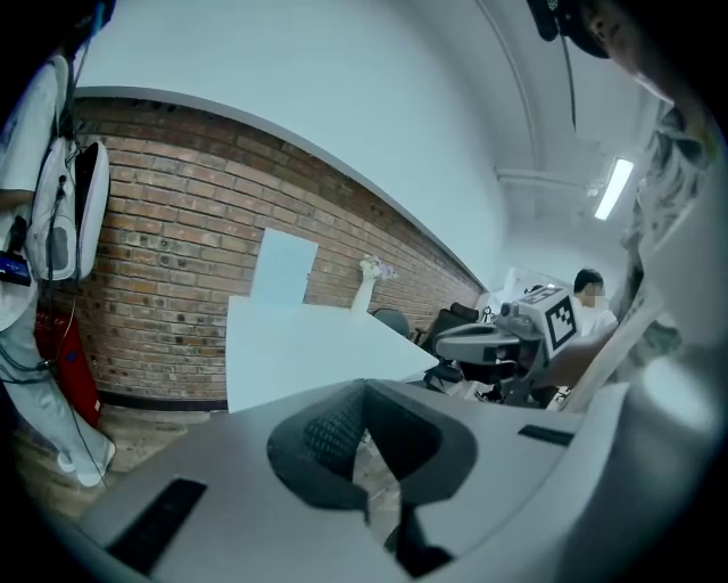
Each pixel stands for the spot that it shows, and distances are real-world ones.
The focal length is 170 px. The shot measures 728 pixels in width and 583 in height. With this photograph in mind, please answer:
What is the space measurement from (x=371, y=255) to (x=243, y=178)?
2.631 ft

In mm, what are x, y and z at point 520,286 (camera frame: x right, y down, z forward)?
(3728, -159, 3280)

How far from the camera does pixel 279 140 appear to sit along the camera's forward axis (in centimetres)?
55.9

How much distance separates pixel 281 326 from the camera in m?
0.597

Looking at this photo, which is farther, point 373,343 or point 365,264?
point 365,264

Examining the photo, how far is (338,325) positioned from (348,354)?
0.241 meters

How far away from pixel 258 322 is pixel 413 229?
1.194 metres

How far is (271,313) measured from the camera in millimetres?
658

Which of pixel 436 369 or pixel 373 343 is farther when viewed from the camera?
pixel 436 369

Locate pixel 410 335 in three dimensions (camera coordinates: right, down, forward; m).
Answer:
(0.479, 0.440, 1.729)

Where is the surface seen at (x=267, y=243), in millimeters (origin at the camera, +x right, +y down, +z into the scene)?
(-394, -206, 642)

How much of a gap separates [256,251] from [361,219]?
23.16 inches

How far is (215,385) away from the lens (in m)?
0.715

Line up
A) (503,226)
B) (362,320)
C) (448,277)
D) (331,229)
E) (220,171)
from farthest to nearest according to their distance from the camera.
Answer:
(503,226)
(448,277)
(362,320)
(331,229)
(220,171)

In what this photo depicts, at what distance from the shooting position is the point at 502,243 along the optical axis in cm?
274.7

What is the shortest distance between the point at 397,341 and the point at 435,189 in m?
1.050

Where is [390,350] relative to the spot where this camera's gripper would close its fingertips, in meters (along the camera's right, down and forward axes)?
(0.109, 0.197, 0.617)

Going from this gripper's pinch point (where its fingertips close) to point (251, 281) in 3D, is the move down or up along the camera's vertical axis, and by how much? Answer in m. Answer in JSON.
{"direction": "up", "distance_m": 0.105}

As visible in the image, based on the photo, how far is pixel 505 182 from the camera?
6.645 ft

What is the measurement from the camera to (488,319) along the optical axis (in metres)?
3.057

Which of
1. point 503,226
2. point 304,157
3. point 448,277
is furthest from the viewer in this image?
point 503,226

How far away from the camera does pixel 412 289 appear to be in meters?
1.506

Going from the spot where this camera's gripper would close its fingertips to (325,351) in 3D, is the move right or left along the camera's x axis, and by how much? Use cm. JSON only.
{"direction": "left", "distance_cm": 13.5}

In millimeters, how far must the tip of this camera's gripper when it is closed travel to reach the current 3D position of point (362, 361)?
488

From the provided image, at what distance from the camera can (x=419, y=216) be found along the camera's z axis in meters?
1.045

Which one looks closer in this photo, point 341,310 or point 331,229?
point 331,229

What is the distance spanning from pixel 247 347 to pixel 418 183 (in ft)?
3.879
